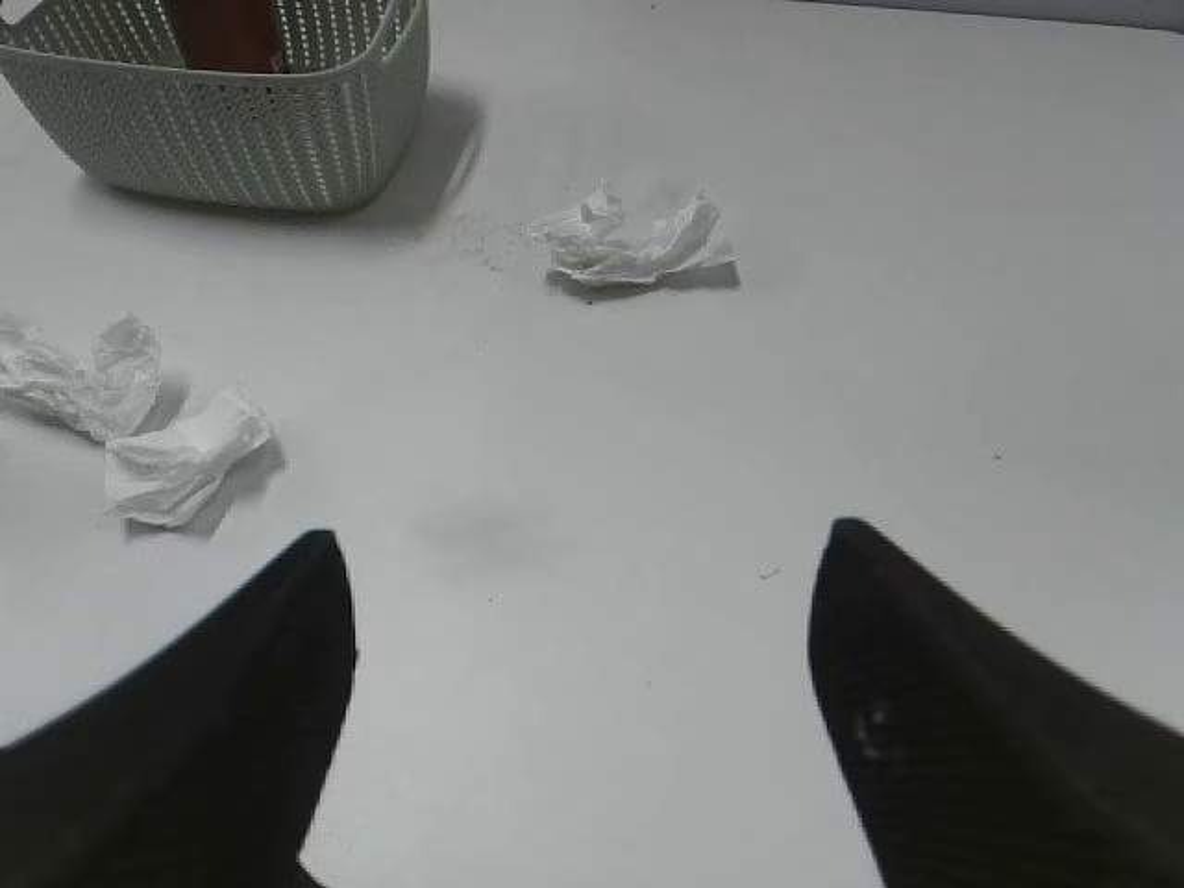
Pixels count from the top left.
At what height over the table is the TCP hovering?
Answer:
217 mm
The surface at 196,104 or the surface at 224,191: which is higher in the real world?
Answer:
the surface at 196,104
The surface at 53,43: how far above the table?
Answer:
60 mm
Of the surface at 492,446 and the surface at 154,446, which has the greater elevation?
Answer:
the surface at 154,446
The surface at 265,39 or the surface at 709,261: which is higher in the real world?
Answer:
the surface at 265,39
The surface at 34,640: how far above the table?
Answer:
0 mm
